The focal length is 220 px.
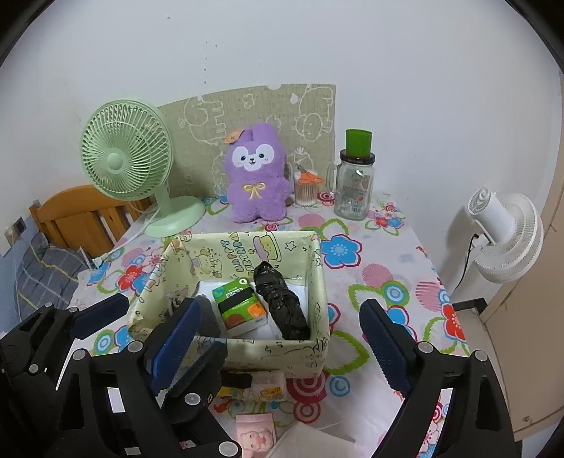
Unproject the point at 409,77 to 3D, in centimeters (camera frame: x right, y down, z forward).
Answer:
(31.0, -37.6, 37.6)

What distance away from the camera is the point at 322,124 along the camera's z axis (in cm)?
47.8

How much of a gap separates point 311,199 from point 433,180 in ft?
1.25

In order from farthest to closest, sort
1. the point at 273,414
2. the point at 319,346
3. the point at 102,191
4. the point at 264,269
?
1. the point at 102,191
2. the point at 264,269
3. the point at 273,414
4. the point at 319,346

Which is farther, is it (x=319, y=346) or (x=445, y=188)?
(x=445, y=188)

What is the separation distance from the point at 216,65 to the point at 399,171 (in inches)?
21.25

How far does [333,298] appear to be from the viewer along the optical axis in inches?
11.87

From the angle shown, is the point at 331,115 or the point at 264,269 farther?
the point at 331,115

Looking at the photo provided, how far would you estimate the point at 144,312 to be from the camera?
0.19m

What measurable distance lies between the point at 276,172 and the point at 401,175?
0.35 metres

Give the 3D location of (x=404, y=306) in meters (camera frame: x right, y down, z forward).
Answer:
(0.182, 0.111, 0.275)

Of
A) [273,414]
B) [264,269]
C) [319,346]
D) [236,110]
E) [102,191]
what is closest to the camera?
[319,346]

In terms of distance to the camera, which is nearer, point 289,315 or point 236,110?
point 289,315

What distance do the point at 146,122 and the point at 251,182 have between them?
0.798ft

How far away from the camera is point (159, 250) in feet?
1.38

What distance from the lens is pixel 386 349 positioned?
2.98 inches

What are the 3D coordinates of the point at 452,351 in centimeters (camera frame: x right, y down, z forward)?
(23.4, 16.2, 19.7)

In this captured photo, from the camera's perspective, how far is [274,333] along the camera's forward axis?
25.5cm

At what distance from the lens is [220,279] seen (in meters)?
0.32

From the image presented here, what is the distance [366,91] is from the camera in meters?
0.42

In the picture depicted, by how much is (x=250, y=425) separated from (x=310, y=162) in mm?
539

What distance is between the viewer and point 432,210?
578 mm

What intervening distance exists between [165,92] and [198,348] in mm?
578
